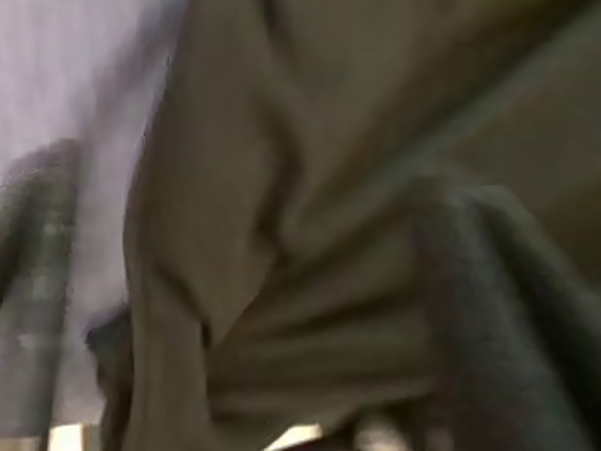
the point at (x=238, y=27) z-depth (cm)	21.9
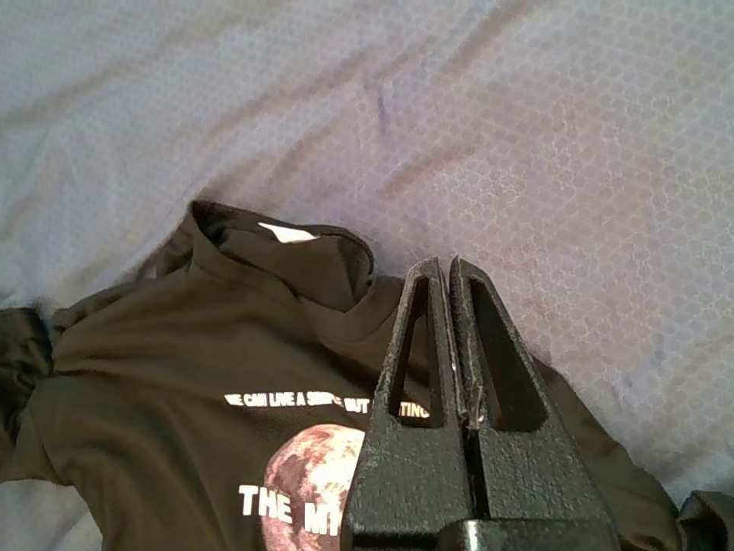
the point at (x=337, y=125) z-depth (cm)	32.8
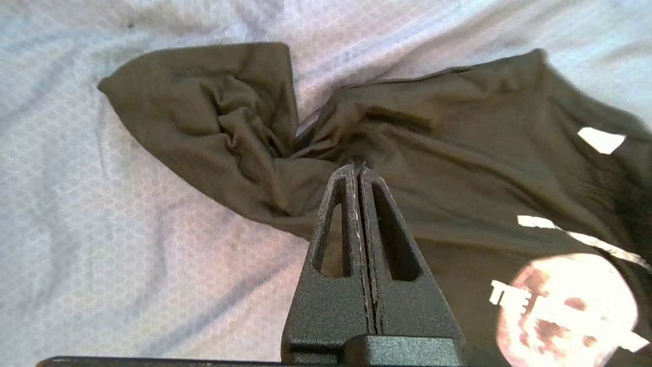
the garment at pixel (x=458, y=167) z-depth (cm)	28.4
